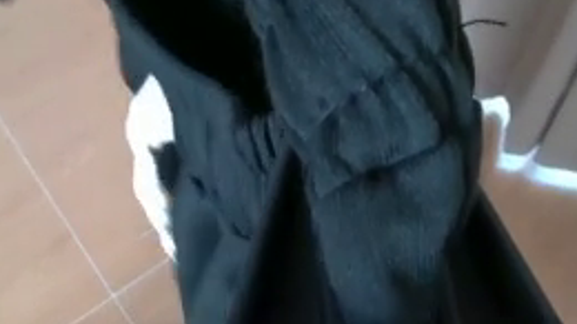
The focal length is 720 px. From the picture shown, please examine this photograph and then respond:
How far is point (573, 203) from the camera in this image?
143.1cm

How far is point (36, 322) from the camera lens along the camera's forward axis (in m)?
1.301

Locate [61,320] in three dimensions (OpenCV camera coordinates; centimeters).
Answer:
(-41.0, 28.8, 130.6)

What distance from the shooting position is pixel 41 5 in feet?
5.447

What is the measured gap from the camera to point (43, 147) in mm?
1485

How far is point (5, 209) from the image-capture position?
1408mm

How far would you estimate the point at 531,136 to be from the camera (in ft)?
4.820

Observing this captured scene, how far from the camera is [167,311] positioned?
4.347 ft

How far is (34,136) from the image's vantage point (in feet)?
4.907

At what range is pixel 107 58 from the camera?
159.2 centimetres

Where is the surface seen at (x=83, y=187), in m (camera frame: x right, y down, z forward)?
(-0.409, 0.052, 1.445)

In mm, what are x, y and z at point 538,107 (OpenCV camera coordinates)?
(492, -106, 1392)
